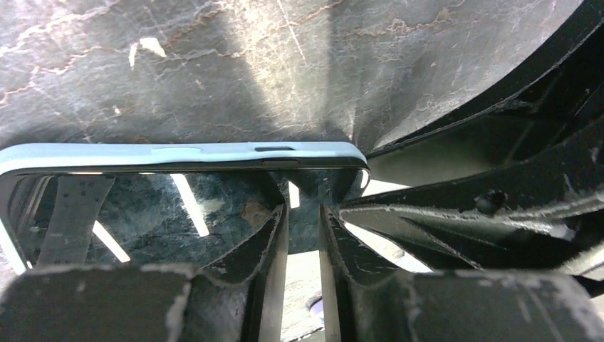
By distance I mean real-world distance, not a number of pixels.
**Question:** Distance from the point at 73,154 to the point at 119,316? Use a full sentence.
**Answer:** The distance separating the point at 119,316 and the point at 73,154 is roughly 9.6 cm.

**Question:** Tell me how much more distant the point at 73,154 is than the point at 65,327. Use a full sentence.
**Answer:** The point at 73,154 is farther from the camera than the point at 65,327 by 7.3 cm.

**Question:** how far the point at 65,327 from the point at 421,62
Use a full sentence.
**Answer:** The distance of the point at 65,327 from the point at 421,62 is about 15.4 cm.

